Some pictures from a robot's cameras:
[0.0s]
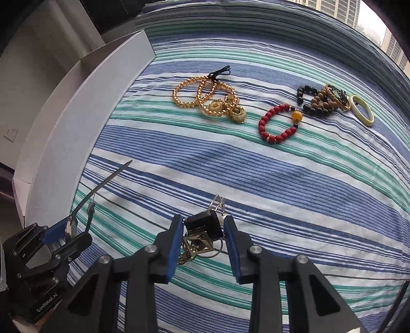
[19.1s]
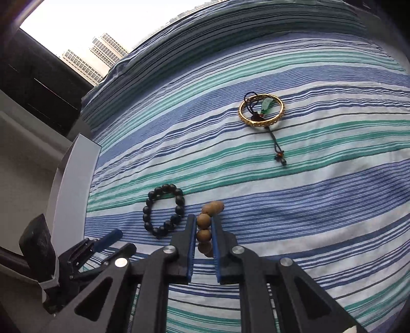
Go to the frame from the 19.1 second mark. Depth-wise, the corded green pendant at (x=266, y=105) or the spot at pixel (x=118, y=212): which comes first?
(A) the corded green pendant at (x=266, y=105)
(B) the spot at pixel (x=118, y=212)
A

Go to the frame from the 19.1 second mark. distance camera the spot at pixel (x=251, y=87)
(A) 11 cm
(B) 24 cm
B

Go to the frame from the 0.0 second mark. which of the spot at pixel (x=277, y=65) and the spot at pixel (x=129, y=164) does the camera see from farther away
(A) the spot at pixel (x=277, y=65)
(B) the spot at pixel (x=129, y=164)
A

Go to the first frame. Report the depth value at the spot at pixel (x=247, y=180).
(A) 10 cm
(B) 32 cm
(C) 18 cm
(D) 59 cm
C

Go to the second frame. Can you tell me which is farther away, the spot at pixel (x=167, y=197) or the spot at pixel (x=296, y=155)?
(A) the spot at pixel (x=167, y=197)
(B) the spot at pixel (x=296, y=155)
A

